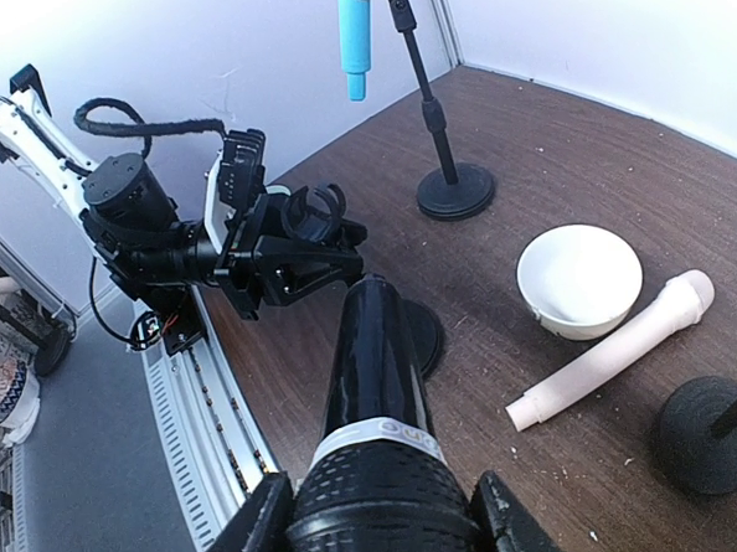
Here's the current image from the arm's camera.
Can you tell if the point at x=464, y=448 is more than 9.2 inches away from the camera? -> Yes.
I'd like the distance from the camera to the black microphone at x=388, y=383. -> 4.5 inches.
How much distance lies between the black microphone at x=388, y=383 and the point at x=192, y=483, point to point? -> 16.1 inches.
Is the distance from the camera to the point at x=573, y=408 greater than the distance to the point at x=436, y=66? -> No.
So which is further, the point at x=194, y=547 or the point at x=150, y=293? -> The point at x=150, y=293.
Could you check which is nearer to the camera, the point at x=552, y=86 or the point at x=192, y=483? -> The point at x=192, y=483.
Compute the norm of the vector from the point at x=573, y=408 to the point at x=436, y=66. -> 31.8 inches.
